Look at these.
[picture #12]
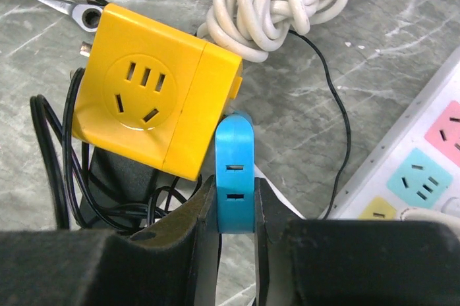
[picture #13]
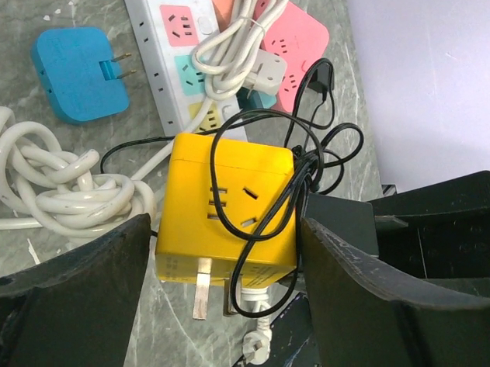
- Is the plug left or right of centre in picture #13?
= left
